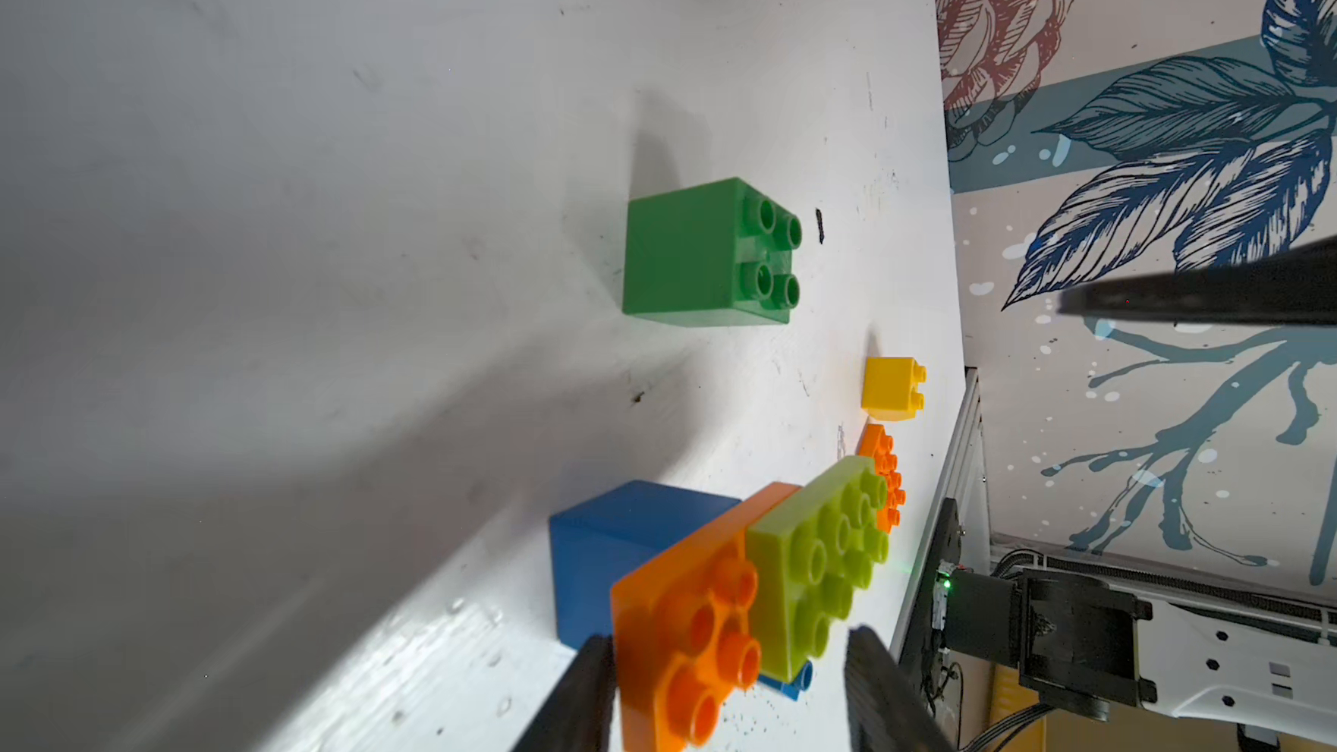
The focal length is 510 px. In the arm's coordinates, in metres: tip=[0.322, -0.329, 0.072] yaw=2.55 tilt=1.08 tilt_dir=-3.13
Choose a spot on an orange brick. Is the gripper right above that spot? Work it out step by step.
Orange brick: at (685, 646)
Spot straight below the gripper: (705, 645)
Gap right in the image ≈ -0.006 m
Gap up in the image ≈ 0.002 m
Image right, in the arm's axes = (cos(yaw), sin(yaw)) = (cos(2.55), sin(2.55)) = (-0.830, 0.558)
Image up, in the arm's axes = (-sin(yaw), cos(yaw)) = (-0.558, -0.830)
Move = gap right × image right + gap up × image up = -0.006 × (-0.830, 0.558) + 0.002 × (-0.558, -0.830) = (0.004, -0.005) m
Goal = tip + move = (0.322, -0.329) + (0.004, -0.005) = (0.326, -0.334) m
Length of the move = √(0.004² + (-0.005)²) = 0.006 m
Lined up (within 0.02 m)? 0.006 < 0.02, so yes
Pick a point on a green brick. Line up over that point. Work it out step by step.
Green brick: at (715, 237)
Spot straight below the gripper: (705, 645)
Gap right in the image ≈ 0.025 m
Gap up in the image ≈ 0.082 m
Image right, in the arm's axes = (cos(yaw), sin(yaw)) = (cos(2.55), sin(2.55)) = (-0.830, 0.558)
Image up, in the arm's axes = (-sin(yaw), cos(yaw)) = (-0.558, -0.830)
Move = gap right × image right + gap up × image up = 0.025 × (-0.830, 0.558) + 0.082 × (-0.558, -0.830) = (-0.067, -0.054) m
Goal = tip + move = (0.322, -0.329) + (-0.067, -0.054) = (0.255, -0.383) m
Length of the move = √((-0.067)² + (-0.054)²) = 0.086 m
Lined up before the move (within 0.02 m)? 0.086 ≥ 0.02, so no
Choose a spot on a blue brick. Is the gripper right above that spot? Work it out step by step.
Blue brick: at (624, 526)
Spot straight below the gripper: (705, 645)
Gap right in the image ≈ 0.011 m, ignoring height (the point only appears left of the landing spot because of the viewpoint)
Gap up in the image ≈ 0.014 m
Image right, in the arm's axes = (cos(yaw), sin(yaw)) = (cos(2.55), sin(2.55)) = (-0.830, 0.558)
Image up, in the arm's axes = (-sin(yaw), cos(yaw)) = (-0.558, -0.830)
Move = gap right × image right + gap up × image up = 0.011 × (-0.830, 0.558) + 0.014 × (-0.558, -0.830) = (-0.017, -0.005) m
Goal = tip + move = (0.322, -0.329) + (-0.017, -0.005) = (0.305, -0.334) m
Length of the move = √((-0.017)² + (-0.005)²) = 0.018 m
Lined up (within 0.02 m)? 0.018 < 0.02, so yes
